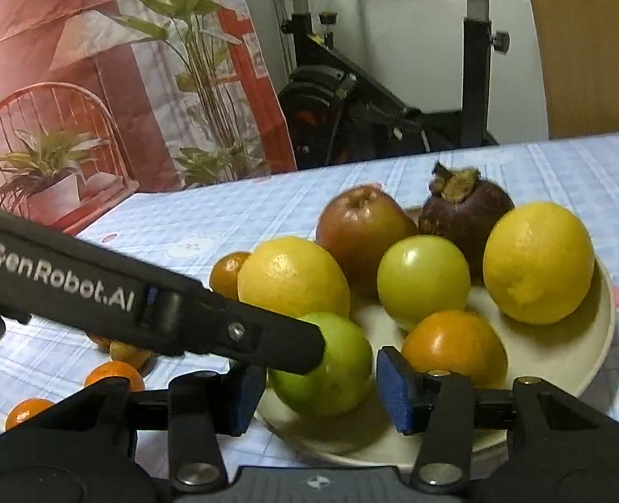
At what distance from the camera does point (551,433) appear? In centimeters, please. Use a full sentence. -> Along the camera's viewing axis, point (551,433) is 6.0cm out.
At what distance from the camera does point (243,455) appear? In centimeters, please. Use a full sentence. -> Along the camera's viewing axis, point (243,455) is 17.3cm out.
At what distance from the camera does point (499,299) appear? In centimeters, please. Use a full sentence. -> Along the camera's viewing axis, point (499,299) is 17.5cm out.
